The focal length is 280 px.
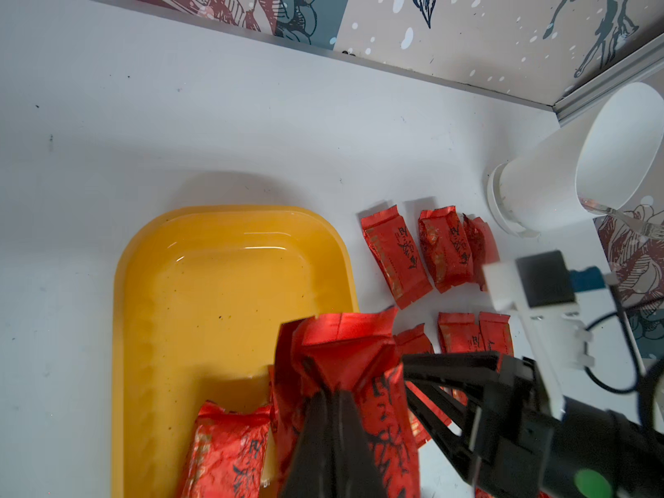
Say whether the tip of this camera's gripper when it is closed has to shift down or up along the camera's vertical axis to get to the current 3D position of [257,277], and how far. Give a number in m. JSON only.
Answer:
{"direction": "up", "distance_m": 0.023}

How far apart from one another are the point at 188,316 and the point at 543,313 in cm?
25.9

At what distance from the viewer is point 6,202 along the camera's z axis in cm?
21.1

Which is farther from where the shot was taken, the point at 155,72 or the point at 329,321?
the point at 155,72

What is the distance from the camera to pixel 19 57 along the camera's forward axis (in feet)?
0.776

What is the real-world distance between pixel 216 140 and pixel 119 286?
6.77 inches

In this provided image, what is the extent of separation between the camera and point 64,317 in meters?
0.208

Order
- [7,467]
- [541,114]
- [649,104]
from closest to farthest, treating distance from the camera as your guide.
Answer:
1. [7,467]
2. [649,104]
3. [541,114]

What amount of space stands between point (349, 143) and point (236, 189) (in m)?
0.155

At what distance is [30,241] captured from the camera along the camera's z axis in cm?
21.1

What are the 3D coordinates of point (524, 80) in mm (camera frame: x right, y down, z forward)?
(386, -316, 549)

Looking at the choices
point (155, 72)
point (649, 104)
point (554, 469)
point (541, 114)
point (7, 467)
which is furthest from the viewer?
point (541, 114)

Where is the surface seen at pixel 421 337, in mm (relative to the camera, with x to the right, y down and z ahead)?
(99, 91, 311)

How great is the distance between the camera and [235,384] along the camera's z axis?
0.238m

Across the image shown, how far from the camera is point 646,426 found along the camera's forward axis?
158 millimetres

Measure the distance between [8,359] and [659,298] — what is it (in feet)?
2.970

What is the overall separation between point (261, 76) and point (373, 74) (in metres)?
0.168

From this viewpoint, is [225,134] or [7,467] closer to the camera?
[7,467]

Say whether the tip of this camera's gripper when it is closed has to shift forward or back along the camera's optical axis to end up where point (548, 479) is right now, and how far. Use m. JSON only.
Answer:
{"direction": "forward", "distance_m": 0.062}

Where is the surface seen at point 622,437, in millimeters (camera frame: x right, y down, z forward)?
(166, 101, 160)

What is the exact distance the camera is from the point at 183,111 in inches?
11.04

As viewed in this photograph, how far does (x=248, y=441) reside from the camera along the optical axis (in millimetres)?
208

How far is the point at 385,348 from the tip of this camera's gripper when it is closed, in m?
0.024

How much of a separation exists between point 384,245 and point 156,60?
0.987 ft

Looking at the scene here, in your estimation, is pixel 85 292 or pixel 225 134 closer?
pixel 85 292

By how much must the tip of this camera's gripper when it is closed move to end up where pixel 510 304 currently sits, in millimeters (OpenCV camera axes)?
(115, -15, 84)

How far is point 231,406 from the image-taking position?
0.234 m
